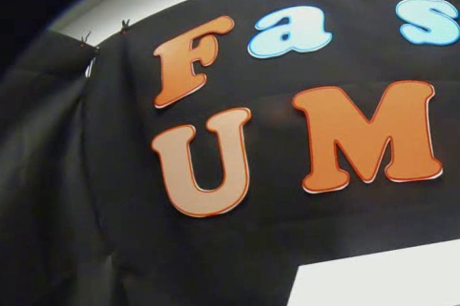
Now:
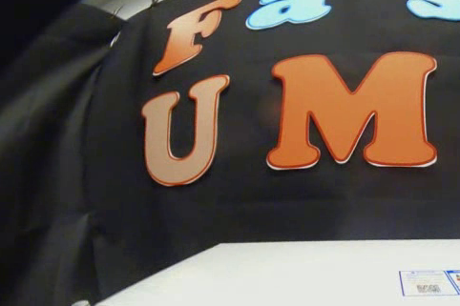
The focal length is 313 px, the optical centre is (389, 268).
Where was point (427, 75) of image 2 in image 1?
[427, 101]
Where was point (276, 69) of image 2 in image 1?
[296, 101]
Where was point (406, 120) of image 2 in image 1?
[416, 142]
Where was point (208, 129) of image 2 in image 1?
[237, 160]
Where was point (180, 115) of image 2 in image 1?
[201, 149]
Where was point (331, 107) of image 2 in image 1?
[353, 135]
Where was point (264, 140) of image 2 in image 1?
[294, 167]
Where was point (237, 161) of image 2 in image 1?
[267, 187]
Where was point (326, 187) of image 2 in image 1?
[353, 202]
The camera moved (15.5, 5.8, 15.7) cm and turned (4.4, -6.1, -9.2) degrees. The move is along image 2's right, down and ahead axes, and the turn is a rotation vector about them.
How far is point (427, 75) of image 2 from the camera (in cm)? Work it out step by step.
In image 1: (427, 101)
Lens distortion: too large to triangulate
Depth ≈ 51.9 cm
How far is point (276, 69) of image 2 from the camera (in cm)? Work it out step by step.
In image 1: (296, 101)
Lens distortion: too large to triangulate
Depth ≈ 50.2 cm
